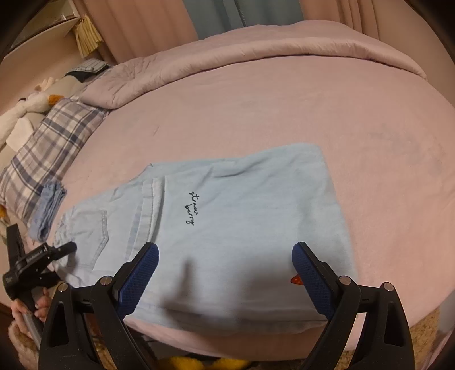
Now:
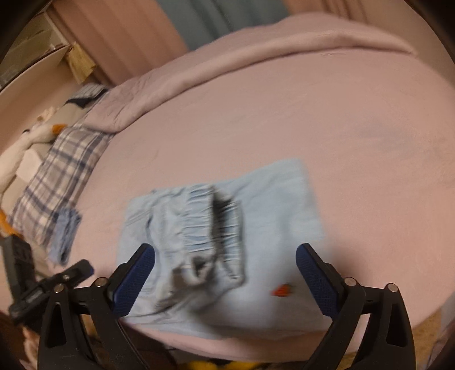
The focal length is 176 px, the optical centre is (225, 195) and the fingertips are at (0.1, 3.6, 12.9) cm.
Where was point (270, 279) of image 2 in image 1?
[283, 267]
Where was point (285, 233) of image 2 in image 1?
[304, 217]
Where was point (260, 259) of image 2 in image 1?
[276, 244]
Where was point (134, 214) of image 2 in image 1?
[127, 188]
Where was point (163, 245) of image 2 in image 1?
[159, 223]
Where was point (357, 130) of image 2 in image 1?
[369, 131]
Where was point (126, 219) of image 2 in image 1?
[117, 193]
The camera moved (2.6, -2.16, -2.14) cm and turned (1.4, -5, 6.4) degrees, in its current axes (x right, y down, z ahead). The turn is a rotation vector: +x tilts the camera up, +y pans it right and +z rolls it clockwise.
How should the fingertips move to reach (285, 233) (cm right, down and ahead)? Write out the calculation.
Same point in image 1: (304, 217)
Lens distortion: small
With the camera's turn undone = (304, 217) rotated by (-1.4, 5, -6.4) degrees = (326, 212)
Parallax in x = 326 − 285 = 41 px
Pixels from centre = 326 − 225 = 101 px
Depth = (focal length × move right − pixels from centre × move ahead) / parallax = (176 × 2.6 − 101 × (-2.14)) / 41 = (457.6 − (-216.14)) / 41 = 673.74 / 41 = 16.4 cm
Right of the camera ≈ 5.9 cm
Down from the camera ≈ 3.8 cm
From the fingertips = (right, down, depth) − fingertips = (5.9, 3.8, 16.4) − (0.1, 3.6, 12.9) = (5.8, 0.2, 3.5) cm
Would closing now pinch that exact spot? no
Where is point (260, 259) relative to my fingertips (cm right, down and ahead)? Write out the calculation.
Same point in image 1: (276, 244)
Lens distortion: small
With the camera's turn undone = (276, 244) rotated by (-1.4, 5, -6.4) degrees = (299, 243)
Parallax in x = 299 − 260 = 39 px
Pixels from centre = 299 − 225 = 74 px
Depth = (focal length × move right − pixels from centre × move ahead) / parallax = (176 × 2.6 − 74 × (-2.14)) / 39 = (457.6 − (-158.36)) / 39 = 615.96 / 39 = 15.8 cm
Right of the camera ≈ 3.3 cm
Down from the camera ≈ 6.2 cm
From the fingertips = (right, down, depth) − fingertips = (3.3, 6.2, 15.8) − (0.1, 3.6, 12.9) = (3.2, 2.6, 2.9) cm
Would closing now pinch that exact spot? no
